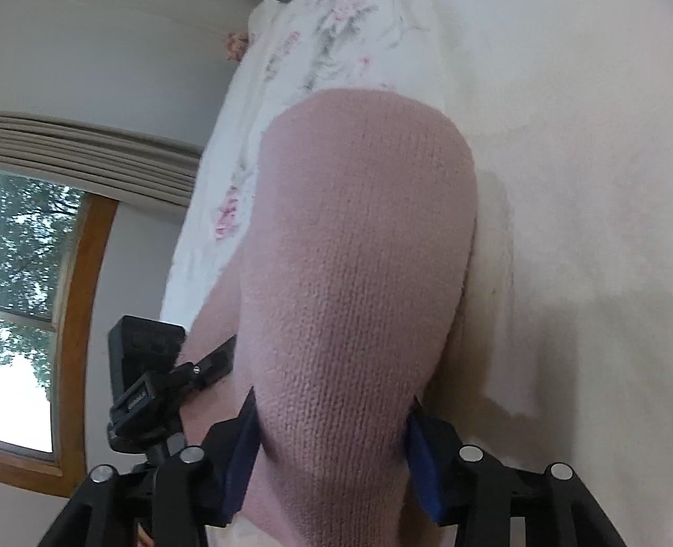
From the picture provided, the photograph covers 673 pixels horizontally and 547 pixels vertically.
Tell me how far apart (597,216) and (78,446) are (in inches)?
67.79

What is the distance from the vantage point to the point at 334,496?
0.090 meters

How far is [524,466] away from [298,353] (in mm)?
124

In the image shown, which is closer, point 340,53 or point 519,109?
point 519,109

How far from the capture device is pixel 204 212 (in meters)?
0.737

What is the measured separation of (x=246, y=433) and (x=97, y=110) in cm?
162.7

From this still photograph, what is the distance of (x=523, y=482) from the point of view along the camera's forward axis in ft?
0.195

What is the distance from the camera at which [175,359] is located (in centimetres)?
26.1

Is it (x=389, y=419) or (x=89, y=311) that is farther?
(x=89, y=311)

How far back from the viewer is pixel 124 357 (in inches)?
9.35

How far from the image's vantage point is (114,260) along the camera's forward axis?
1145mm

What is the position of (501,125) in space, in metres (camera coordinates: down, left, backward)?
(-0.103, -0.110, -0.178)

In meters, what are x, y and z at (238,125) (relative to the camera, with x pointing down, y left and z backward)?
(-0.373, 0.239, -0.709)

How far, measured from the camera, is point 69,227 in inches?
41.18

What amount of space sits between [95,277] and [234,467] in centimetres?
143.8

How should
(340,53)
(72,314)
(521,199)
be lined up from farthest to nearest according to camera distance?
(72,314) > (340,53) > (521,199)

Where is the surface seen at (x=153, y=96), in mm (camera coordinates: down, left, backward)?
(-883, 860, -1178)

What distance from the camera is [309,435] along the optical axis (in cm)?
9.4

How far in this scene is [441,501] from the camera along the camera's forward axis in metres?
0.058

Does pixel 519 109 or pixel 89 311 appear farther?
pixel 89 311

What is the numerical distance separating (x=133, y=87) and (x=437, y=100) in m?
1.575

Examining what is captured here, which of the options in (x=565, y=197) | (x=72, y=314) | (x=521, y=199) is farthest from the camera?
(x=72, y=314)

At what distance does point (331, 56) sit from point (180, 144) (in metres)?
1.088
